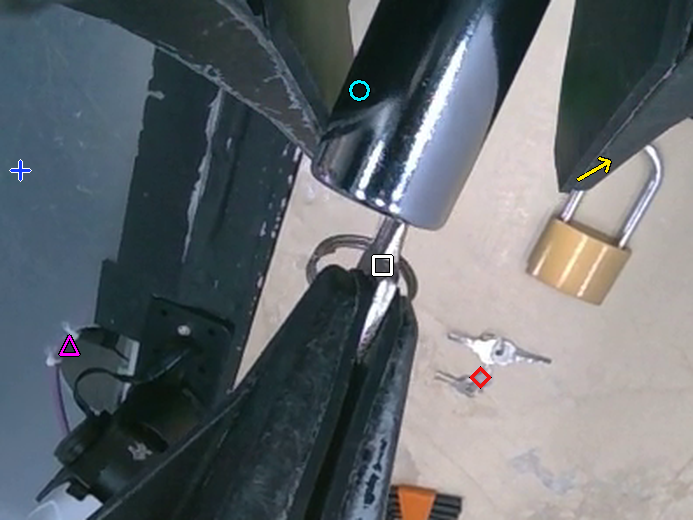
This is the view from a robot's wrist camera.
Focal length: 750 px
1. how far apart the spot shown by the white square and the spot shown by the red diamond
about 479 millimeters
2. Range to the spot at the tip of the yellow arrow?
about 122 millimeters
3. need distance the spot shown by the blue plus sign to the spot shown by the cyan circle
about 544 millimeters
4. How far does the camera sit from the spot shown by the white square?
about 109 millimeters
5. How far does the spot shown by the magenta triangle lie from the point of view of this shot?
about 645 millimeters
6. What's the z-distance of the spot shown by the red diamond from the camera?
about 569 millimeters
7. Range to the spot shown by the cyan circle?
about 103 millimeters
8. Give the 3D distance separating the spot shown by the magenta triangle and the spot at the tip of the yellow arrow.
about 596 millimeters
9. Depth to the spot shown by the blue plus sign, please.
about 588 millimeters
